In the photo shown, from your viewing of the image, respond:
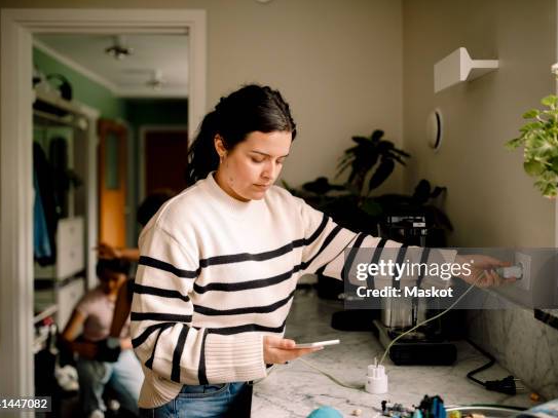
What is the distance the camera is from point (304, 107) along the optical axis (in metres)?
2.46

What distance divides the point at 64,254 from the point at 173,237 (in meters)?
3.79

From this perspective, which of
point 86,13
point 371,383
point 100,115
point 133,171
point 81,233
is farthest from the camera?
point 133,171

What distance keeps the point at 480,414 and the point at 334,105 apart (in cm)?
166

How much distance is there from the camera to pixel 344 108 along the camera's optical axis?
2.47 m

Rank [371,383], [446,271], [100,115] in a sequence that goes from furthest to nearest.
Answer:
[100,115] → [446,271] → [371,383]

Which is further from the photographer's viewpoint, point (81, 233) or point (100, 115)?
point (100, 115)

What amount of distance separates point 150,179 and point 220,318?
667 centimetres

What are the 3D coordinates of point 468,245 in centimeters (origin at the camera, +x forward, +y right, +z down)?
(171, 60, 12)

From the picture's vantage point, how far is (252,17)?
2435mm

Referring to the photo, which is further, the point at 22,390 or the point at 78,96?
the point at 78,96

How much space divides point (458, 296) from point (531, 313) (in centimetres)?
32

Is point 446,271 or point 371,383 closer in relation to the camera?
point 371,383

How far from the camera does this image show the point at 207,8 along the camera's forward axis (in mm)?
2431

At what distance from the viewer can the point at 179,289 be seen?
1087 mm

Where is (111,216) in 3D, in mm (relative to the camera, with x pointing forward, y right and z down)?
(6141, -1906, 82)

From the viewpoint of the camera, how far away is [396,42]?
247cm

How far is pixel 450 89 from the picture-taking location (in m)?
1.83

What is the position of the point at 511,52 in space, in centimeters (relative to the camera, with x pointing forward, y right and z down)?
(136, 59, -40)

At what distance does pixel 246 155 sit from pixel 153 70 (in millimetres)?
4827

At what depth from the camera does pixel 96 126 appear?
5499mm

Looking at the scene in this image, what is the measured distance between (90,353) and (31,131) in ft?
3.84

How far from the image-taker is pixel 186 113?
754 centimetres
